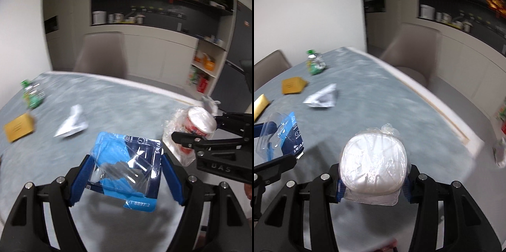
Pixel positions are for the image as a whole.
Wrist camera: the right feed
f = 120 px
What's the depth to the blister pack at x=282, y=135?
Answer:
Approximately 10.1 centimeters
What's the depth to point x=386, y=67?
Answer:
Approximately 38.4 centimeters
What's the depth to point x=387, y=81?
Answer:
Approximately 31.9 centimeters
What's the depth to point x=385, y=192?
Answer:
Approximately 6.5 centimeters
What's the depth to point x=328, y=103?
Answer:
Approximately 26.0 centimeters
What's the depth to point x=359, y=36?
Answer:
Approximately 98.5 centimeters
